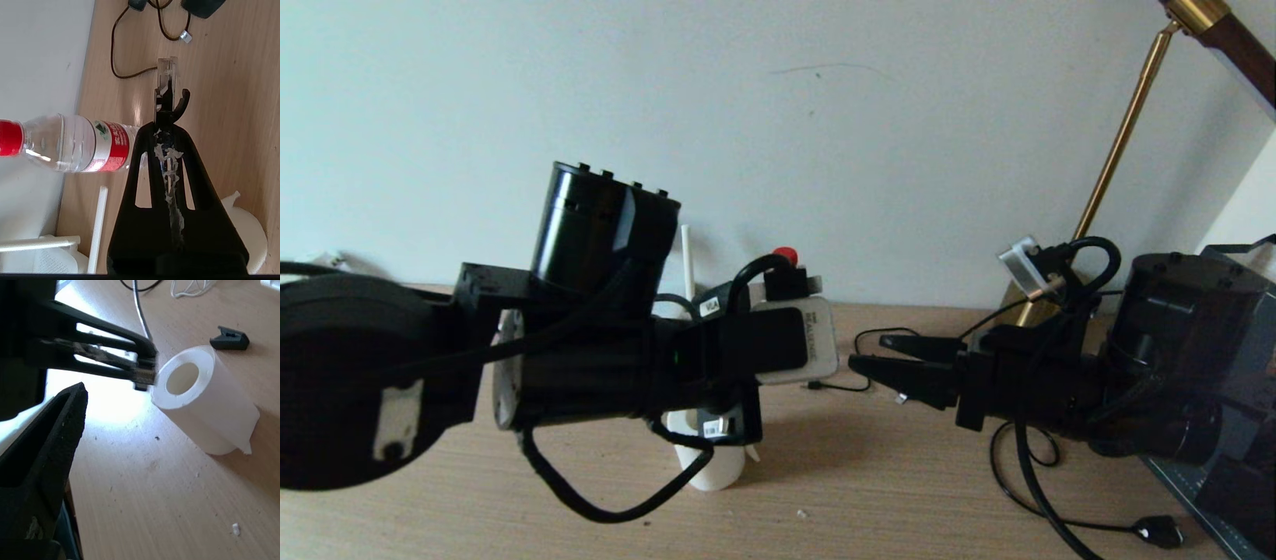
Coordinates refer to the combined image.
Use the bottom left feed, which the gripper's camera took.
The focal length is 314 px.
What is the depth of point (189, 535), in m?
0.305
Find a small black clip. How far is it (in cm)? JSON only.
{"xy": [229, 339], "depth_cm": 42.1}
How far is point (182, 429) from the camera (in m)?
0.319
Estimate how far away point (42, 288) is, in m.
0.190
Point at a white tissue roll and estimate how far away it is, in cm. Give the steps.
Position in the image: (202, 401)
Opposite edges: (183, 432), (236, 380)
Size in pixels = sqrt((236 - 183)^2 + (432 - 380)^2) = 74 px
True size: about 7.5 cm
Distance from the camera = focal length * true size / size in pixels = 314 * 7.5 / 74 = 31.8 cm
